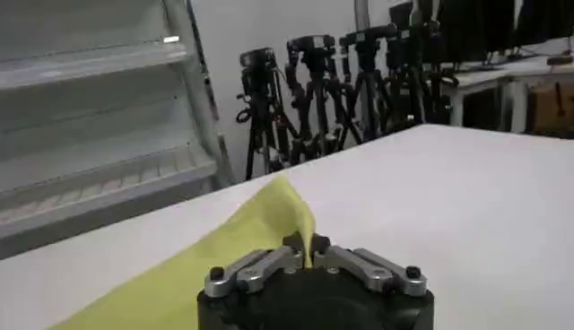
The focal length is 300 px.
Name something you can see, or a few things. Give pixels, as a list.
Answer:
- fabric [270, 224]

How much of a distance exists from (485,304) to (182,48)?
927mm

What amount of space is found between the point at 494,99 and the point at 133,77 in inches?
68.63

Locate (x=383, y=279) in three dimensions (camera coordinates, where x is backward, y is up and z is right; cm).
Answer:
(-13.4, -5.0, 4.3)

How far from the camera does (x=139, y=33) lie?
1.17 meters

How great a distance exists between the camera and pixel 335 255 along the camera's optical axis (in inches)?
6.68

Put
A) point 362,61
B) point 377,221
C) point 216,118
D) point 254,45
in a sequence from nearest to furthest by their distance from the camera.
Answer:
point 377,221
point 216,118
point 362,61
point 254,45

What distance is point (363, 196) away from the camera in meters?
0.43

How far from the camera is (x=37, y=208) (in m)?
0.84

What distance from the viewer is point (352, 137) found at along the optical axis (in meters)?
1.46

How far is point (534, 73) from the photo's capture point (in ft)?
4.05

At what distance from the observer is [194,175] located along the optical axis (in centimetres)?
92.2

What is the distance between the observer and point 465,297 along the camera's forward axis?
0.776 feet

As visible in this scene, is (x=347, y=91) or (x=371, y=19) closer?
(x=347, y=91)

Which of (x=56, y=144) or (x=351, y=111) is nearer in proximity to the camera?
(x=56, y=144)

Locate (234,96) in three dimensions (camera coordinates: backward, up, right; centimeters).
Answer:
(-148.7, 36.4, -26.8)

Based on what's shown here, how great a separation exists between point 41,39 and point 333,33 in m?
1.34

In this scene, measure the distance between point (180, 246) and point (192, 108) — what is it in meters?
0.94
